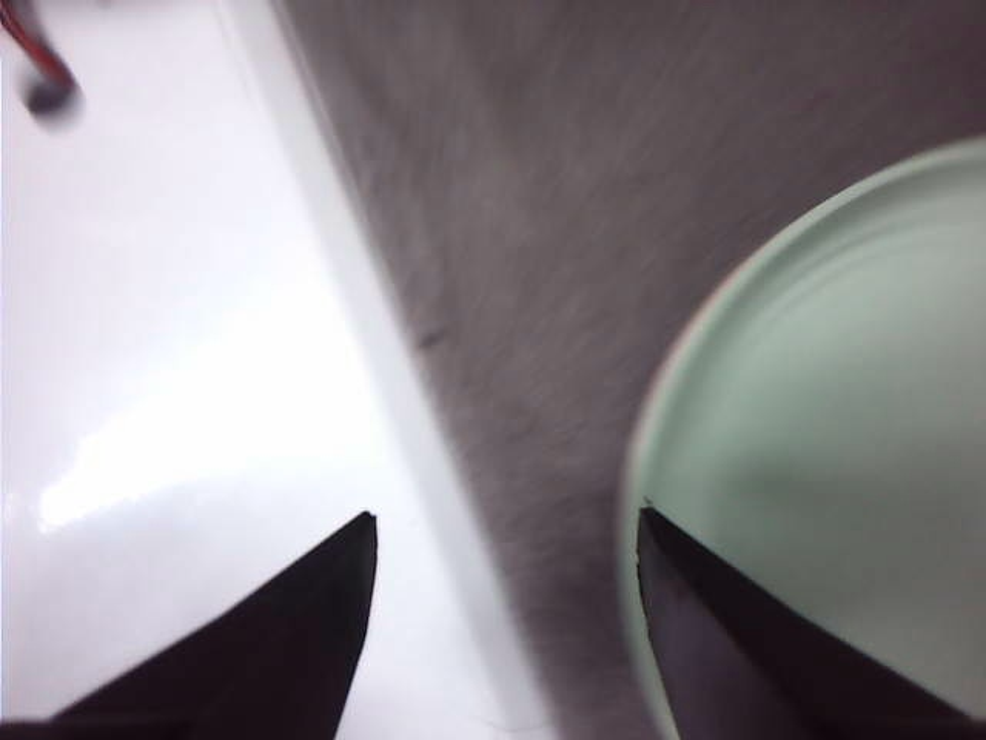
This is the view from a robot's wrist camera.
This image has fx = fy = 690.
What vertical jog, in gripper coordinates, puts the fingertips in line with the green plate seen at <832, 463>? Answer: 3.2 cm down
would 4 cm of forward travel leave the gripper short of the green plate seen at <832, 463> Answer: yes
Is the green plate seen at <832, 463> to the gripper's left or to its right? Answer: right
